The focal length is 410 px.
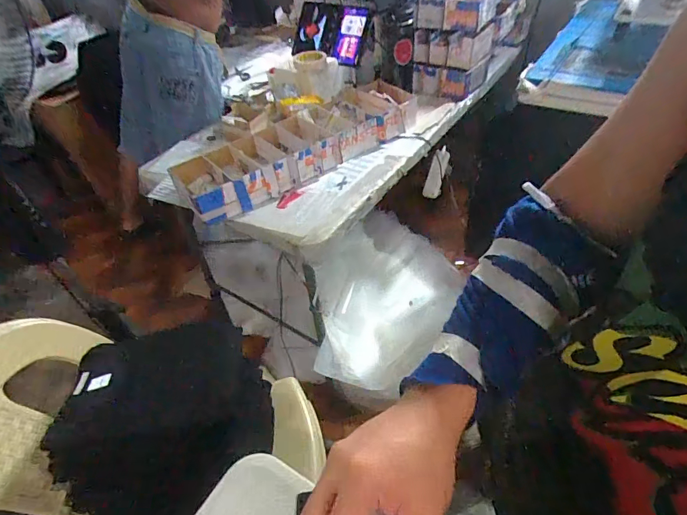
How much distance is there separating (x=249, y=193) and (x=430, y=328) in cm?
55.9

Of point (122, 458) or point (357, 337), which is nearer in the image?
point (122, 458)

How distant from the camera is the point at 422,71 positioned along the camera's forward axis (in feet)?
3.956

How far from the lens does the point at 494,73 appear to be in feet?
4.396

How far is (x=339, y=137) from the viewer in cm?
97.5

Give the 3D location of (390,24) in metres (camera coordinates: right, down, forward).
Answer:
(0.130, -0.642, 1.124)

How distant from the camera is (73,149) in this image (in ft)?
7.090

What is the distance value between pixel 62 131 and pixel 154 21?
126.2 centimetres

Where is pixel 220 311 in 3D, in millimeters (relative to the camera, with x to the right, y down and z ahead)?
(-462, 202, 1531)

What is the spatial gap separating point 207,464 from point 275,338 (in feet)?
2.441

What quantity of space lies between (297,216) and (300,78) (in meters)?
0.546

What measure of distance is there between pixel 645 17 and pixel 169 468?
1347mm

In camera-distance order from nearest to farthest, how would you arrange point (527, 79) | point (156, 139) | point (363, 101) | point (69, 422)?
point (69, 422), point (527, 79), point (363, 101), point (156, 139)

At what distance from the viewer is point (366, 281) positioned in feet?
4.241

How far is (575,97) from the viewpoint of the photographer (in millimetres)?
796

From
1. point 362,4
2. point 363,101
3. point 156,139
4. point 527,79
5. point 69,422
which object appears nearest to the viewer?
point 69,422

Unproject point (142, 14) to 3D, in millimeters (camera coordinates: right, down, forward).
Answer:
(-596, -720, 1208)

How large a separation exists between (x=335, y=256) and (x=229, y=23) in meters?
1.264

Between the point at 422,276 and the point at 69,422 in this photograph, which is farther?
the point at 422,276

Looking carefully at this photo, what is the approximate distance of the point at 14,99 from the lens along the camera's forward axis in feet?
6.434

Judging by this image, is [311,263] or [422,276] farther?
[422,276]

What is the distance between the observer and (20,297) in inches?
36.92

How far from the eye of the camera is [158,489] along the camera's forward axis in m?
0.766
